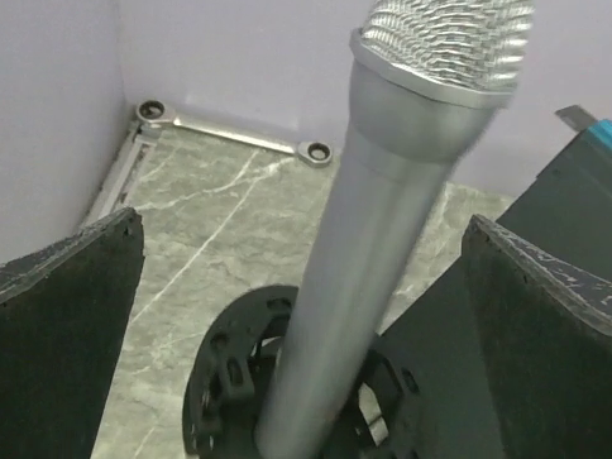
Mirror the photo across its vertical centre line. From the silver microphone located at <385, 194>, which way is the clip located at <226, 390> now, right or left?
right
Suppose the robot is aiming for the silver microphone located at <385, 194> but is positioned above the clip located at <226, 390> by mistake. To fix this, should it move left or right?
right
